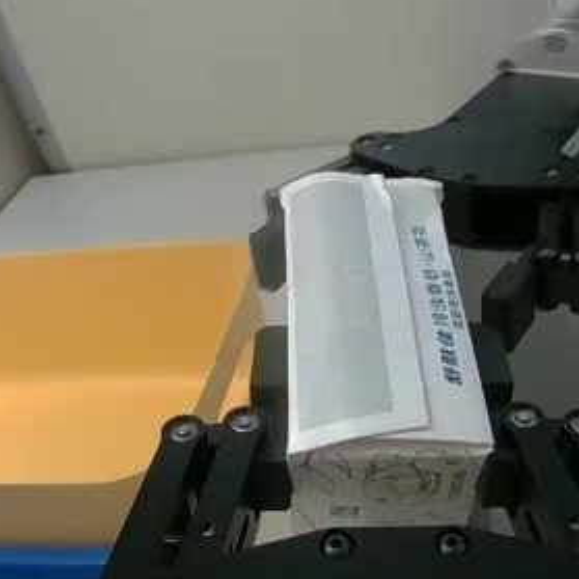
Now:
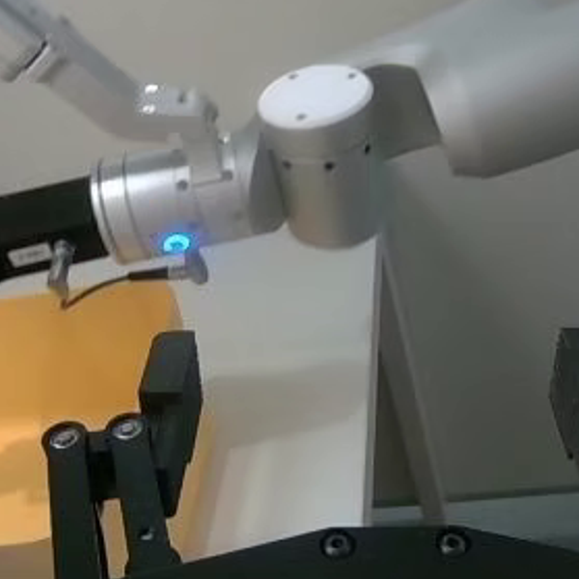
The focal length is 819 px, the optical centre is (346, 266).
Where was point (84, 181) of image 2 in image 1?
moved
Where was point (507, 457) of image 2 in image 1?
hidden
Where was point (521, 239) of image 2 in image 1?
out of view
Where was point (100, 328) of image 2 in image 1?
[173, 288]
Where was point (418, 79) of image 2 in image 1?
moved
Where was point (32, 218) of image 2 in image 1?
moved
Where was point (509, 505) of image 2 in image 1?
hidden
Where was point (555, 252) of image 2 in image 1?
out of view
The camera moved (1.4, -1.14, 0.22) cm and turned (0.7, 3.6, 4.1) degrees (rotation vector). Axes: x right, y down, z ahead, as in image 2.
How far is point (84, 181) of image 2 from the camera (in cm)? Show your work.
Same point in image 1: it moved, so can't triangulate
Estimated depth ≈ 41.7 cm
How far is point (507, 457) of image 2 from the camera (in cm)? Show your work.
Same point in image 1: hidden, so can't triangulate
Estimated depth ≈ 129.3 cm
